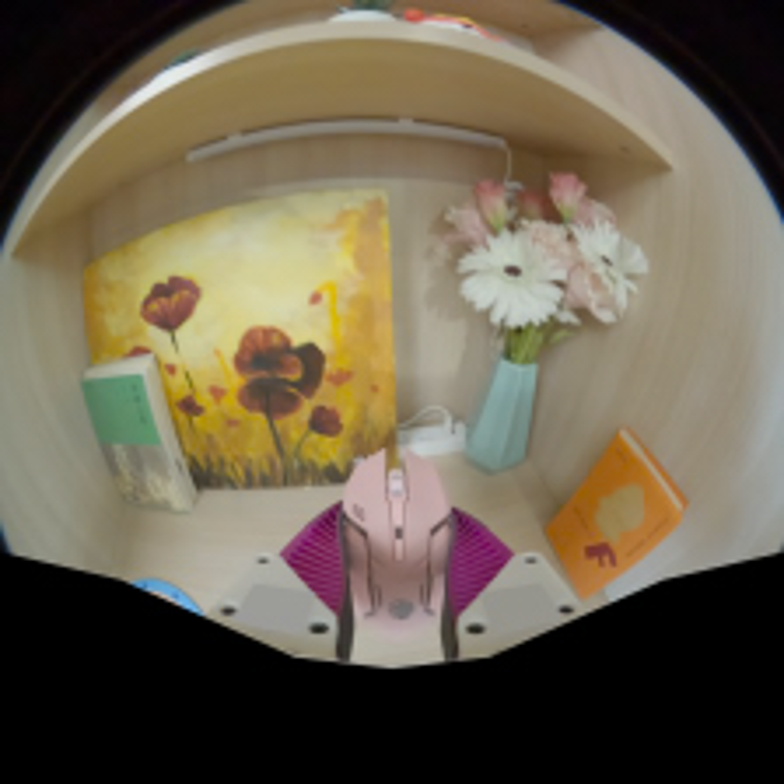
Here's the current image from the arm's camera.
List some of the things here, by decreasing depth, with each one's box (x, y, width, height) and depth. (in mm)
1. white power strip: [399, 420, 67, 35]; 498 mm
2. teal vase: [466, 357, 73, 115]; 400 mm
3. yellow flower painting: [84, 189, 312, 301]; 336 mm
4. pink flower: [444, 206, 46, 42]; 299 mm
5. pink flower: [518, 189, 42, 31]; 284 mm
6. white flower: [458, 231, 109, 98]; 272 mm
7. pink flower: [476, 178, 35, 56]; 257 mm
8. pink flower: [564, 262, 56, 60]; 247 mm
9. white flower: [570, 220, 78, 95]; 244 mm
10. pink flower: [525, 220, 59, 50]; 240 mm
11. pink flower: [574, 200, 42, 28]; 234 mm
12. orange book: [546, 427, 140, 171]; 232 mm
13. pink flower: [550, 175, 38, 45]; 222 mm

